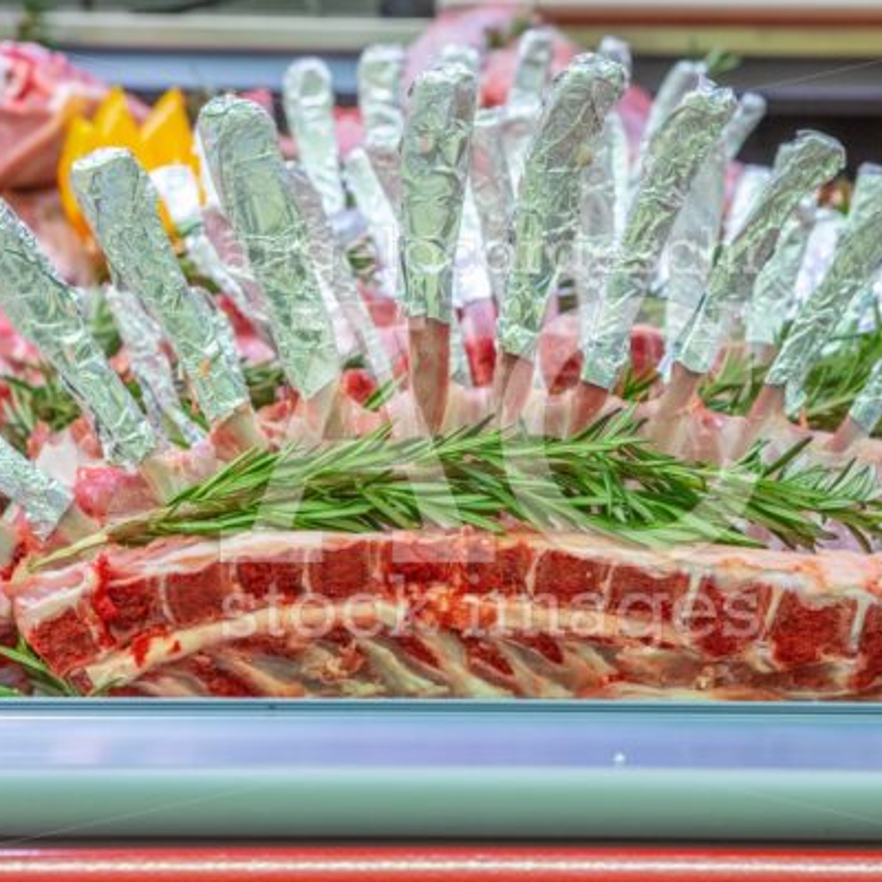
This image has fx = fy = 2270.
From this vantage point, how far off is the raw meat at (578, 620)?
A) 45 cm
B) 69 cm
C) 30 cm
B
If you stretched a string from the raw meat at (578, 620) straight to the herb garnish at (536, 490), how long would it be?
A) 5 cm
B) 2 cm
A
Measure how far the foil-wrapped rib bone at (433, 223) and the aluminum foil tip at (653, 223) are from each other.
A) 3 cm
B) 7 cm
B
